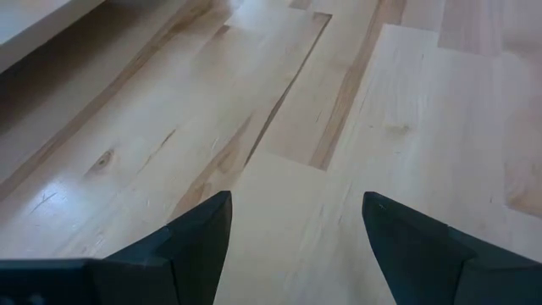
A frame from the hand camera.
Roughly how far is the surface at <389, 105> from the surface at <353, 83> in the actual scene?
3.0 centimetres
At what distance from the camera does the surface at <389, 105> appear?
17.7 centimetres
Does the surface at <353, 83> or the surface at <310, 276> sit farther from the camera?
the surface at <353, 83>
